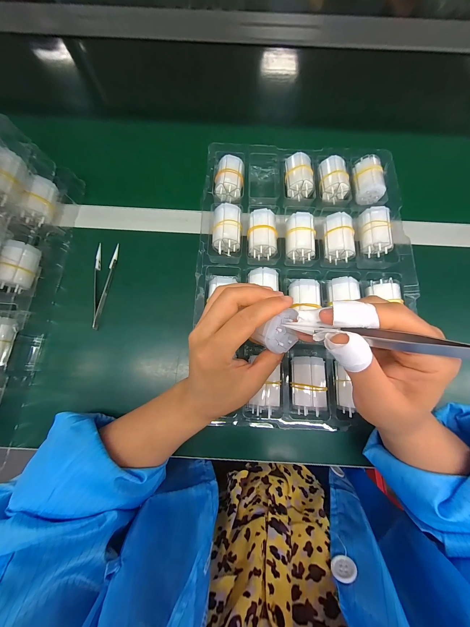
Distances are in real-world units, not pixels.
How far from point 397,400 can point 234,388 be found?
0.111 metres

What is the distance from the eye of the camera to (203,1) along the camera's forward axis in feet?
2.550

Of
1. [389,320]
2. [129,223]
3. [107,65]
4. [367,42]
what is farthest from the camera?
[367,42]

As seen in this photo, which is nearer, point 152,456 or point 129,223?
point 152,456

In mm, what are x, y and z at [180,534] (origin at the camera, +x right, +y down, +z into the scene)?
(-48, 196, 202)

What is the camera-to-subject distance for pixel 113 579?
166mm

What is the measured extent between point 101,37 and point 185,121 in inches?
16.90

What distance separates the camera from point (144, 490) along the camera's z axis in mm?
217

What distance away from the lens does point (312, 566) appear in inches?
7.59

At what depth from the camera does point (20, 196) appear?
29.7cm

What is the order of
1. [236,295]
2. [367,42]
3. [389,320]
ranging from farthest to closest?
[367,42] > [236,295] > [389,320]

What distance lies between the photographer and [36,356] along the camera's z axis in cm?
29.7

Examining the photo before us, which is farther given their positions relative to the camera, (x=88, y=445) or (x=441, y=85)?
(x=441, y=85)

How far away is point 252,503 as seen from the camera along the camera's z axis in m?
0.238

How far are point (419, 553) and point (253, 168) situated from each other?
0.509 meters

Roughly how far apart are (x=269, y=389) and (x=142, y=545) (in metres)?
0.171

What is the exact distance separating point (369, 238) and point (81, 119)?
148.9 cm

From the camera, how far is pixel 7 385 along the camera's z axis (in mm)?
263

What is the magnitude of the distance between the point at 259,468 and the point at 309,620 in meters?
0.124

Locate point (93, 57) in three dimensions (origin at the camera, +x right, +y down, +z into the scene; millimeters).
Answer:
(-550, -991, 882)

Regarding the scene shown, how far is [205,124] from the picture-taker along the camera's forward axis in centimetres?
122.0

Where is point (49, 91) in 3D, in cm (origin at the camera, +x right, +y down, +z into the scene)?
(-79.5, -95.3, 97.6)

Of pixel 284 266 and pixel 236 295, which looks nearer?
pixel 236 295
